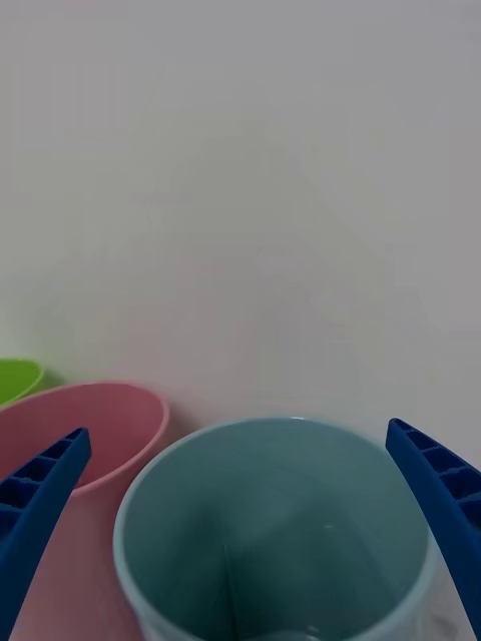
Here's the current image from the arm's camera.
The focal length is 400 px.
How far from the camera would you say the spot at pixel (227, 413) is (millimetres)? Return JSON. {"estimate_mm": 332}
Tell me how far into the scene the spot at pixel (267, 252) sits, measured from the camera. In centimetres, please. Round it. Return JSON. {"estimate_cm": 27}
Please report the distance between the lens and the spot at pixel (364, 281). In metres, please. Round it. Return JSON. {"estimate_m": 0.24}
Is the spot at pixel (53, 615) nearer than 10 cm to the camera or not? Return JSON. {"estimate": false}
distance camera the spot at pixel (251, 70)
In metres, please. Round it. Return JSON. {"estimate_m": 0.24}
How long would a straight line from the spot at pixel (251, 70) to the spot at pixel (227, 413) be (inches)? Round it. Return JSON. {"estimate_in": 10}
